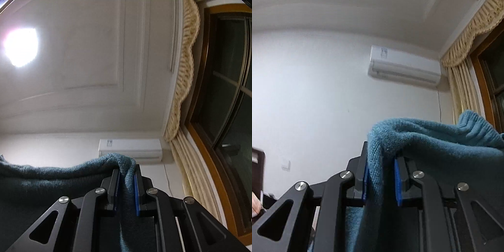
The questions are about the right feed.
the white switch plate @ (286, 165) depth from viewpoint (metres) = 1.08
distance between the white switch plate @ (286, 165) and the cream curtain @ (462, 87) (metres) = 1.97
the white air conditioner @ (403, 71) measured width (metres) = 0.35
